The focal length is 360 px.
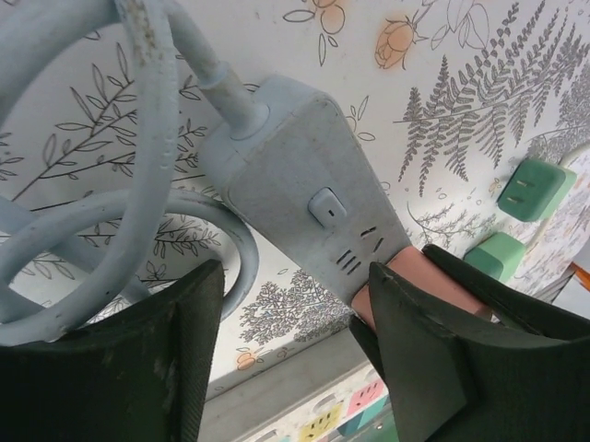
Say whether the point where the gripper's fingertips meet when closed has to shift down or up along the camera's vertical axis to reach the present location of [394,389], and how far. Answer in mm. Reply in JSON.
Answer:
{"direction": "down", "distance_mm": 31}

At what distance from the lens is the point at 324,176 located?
4.56 inches

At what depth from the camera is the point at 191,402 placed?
10.4cm

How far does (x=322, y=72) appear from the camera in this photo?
0.127 metres

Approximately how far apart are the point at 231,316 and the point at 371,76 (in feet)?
0.408

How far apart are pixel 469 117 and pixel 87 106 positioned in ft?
0.591

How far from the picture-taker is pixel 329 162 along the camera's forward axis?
114mm

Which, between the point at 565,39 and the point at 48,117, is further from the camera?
the point at 565,39

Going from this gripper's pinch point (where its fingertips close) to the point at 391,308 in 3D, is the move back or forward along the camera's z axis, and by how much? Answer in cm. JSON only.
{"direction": "back", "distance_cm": 4.1}

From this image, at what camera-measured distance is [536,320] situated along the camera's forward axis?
0.124 meters

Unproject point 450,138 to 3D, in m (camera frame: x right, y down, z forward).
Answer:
(0.085, -0.045, 0.193)

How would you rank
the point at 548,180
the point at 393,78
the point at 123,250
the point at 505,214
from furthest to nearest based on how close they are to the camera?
the point at 505,214 > the point at 548,180 > the point at 393,78 > the point at 123,250

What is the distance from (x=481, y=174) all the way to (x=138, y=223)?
224 millimetres

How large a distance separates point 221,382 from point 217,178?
0.143m

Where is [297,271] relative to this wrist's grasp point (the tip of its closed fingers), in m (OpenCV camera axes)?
(0.002, 0.006, 0.035)

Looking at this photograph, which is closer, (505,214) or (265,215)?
(265,215)

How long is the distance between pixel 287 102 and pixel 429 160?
11.8cm

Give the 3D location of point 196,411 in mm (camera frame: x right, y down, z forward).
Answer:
(-29, 58, 109)

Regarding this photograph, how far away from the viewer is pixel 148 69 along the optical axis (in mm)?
69

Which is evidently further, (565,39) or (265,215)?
(565,39)

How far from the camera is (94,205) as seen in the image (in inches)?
3.82

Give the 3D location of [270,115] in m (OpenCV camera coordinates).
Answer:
(-0.006, -0.030, 0.103)

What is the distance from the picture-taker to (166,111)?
0.234ft

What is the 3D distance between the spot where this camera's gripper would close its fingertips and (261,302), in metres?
0.043

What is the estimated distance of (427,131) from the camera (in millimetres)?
178

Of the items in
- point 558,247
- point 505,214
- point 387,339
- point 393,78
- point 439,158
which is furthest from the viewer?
point 558,247

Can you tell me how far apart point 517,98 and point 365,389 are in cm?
20.9
